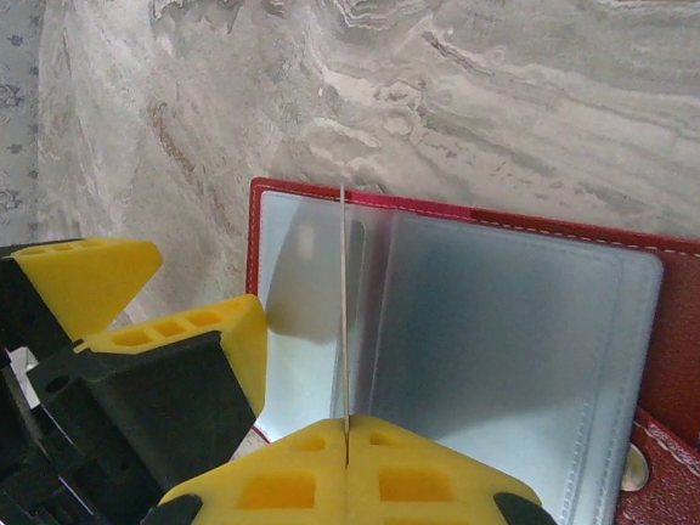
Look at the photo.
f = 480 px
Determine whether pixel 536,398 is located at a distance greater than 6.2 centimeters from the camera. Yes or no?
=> yes
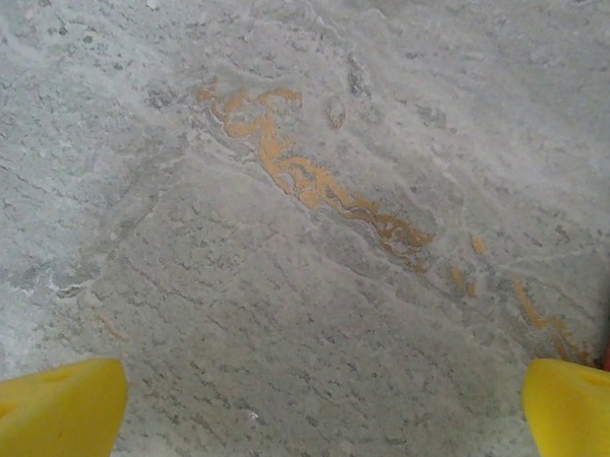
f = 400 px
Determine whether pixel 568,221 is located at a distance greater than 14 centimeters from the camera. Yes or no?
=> no
